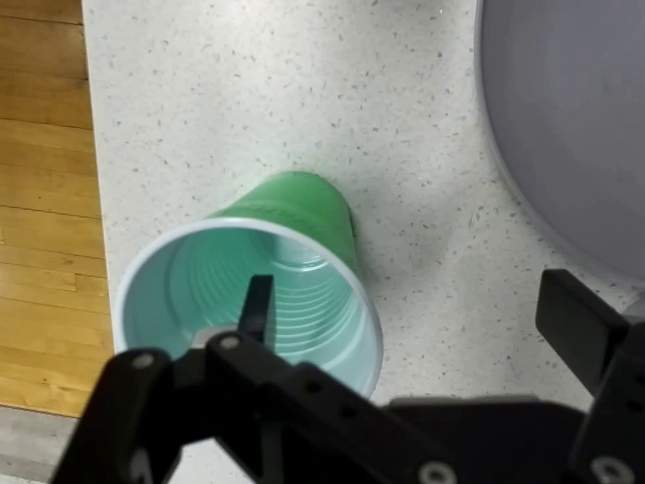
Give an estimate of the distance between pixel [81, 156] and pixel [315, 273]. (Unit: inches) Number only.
46.3
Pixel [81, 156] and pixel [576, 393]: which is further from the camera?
pixel [81, 156]
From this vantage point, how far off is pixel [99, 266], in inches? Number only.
53.9
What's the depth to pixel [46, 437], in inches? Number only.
65.2
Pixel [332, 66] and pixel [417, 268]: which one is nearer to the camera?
pixel [332, 66]
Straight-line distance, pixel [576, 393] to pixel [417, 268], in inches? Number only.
4.8
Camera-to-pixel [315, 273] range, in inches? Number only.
10.5
